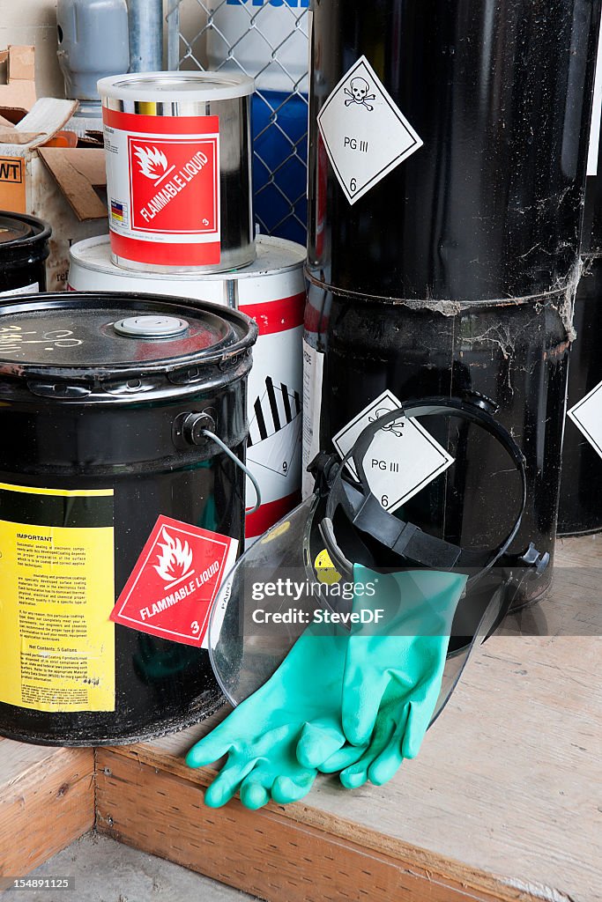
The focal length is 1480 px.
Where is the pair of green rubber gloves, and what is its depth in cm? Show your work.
Position in the image: (340, 698)
Opposite edges: (211, 805), (464, 584)
Apparent size = √((464 − 211)² + (805 − 584)²) = 336 px
Actual size ≈ 33.1 cm
Depth = focal length × actual size / apparent size = 1480 × 33.1 / 336 = 145.8 cm
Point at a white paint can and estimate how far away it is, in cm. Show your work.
Position in the image: (269, 354)
Opposite edges: (107, 238), (299, 498)
Apparent size = √((299 − 107)² + (498 − 238)²) = 323 px
Actual size ≈ 38.8 cm
Depth = focal length × actual size / apparent size = 1480 × 38.8 / 323 = 177.8 cm
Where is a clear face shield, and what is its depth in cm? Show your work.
Position in the image: (372, 541)
Opposite edges: (210, 641), (523, 465)
Apparent size = √((523 − 210)² + (641 − 465)²) = 359 px
Actual size ≈ 38.2 cm
Depth = focal length × actual size / apparent size = 1480 × 38.2 / 359 = 157.5 cm
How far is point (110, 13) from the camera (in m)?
2.29
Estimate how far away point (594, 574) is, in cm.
180.5
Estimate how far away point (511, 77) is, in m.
1.50
